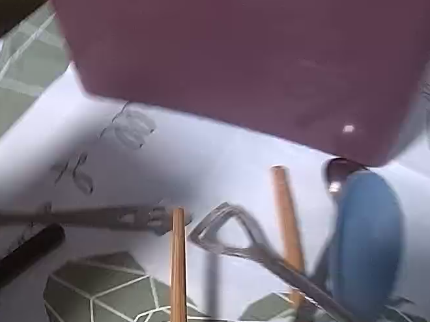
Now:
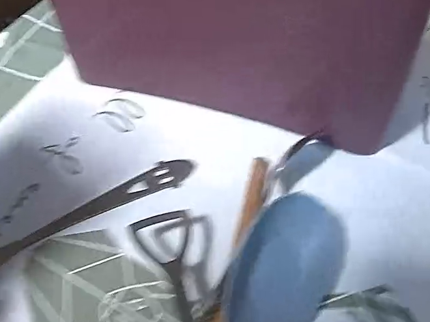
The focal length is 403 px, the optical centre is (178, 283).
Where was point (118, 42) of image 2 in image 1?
[126, 56]
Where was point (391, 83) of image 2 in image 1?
[404, 99]
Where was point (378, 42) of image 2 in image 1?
[393, 61]
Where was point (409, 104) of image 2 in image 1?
[415, 114]
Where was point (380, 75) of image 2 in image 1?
[394, 92]
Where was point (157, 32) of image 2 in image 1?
[168, 47]
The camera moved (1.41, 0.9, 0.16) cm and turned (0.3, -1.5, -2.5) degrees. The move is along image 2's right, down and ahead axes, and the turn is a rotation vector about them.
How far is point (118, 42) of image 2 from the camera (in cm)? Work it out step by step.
In image 1: (126, 56)
Lens distortion: too large to triangulate
Depth by eye ≈ 17.2 cm
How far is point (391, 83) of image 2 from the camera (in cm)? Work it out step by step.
In image 1: (404, 99)
Lens distortion: too large to triangulate
Depth by eye ≈ 12.6 cm
